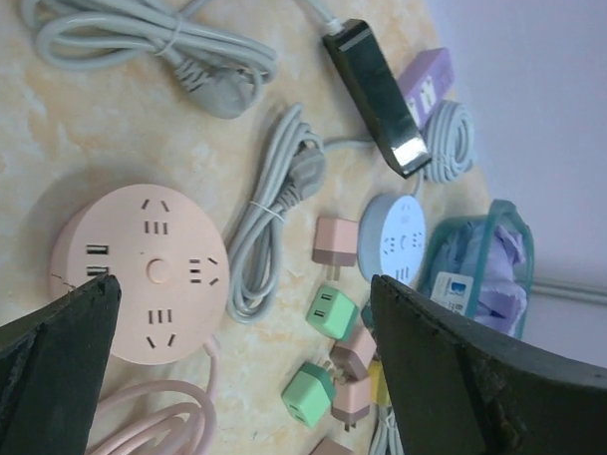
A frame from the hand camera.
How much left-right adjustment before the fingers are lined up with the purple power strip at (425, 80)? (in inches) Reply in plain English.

The left/right displacement of the purple power strip at (425, 80) relative to the tool tip is 8 in right.

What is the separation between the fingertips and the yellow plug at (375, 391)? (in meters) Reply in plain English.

The distance separating the yellow plug at (375, 391) from the fingertips is 0.39 m.

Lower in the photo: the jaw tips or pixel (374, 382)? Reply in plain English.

In the photo, pixel (374, 382) appears lower than the jaw tips.

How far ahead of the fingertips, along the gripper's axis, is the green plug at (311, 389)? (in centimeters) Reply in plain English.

The gripper's remaining advance to be level with the green plug at (311, 389) is 6 cm.

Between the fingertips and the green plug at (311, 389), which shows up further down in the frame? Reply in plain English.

The green plug at (311, 389) is further down in the frame.

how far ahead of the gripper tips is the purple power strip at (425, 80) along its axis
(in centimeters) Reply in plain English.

Along the tool axis, the purple power strip at (425, 80) sits beyond the tool tip by 37 cm.

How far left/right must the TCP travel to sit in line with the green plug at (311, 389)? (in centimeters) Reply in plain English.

The horizontal offset in the image from the tool tip to the green plug at (311, 389) is 6 cm right.

